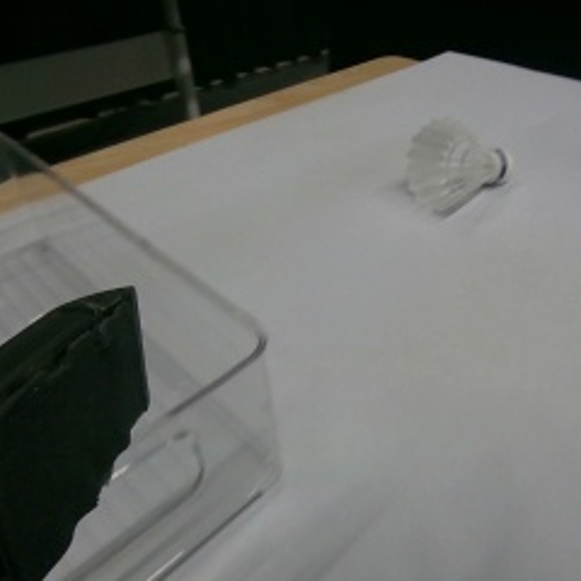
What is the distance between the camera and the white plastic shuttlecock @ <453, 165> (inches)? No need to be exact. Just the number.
15
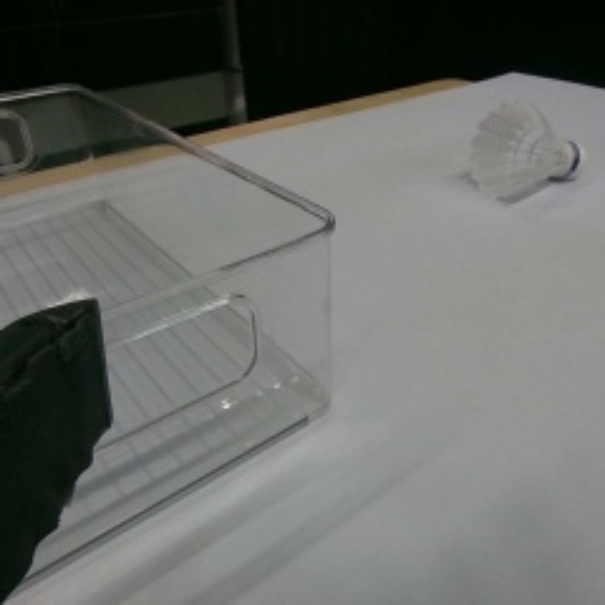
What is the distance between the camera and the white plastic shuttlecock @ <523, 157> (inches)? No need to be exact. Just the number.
14
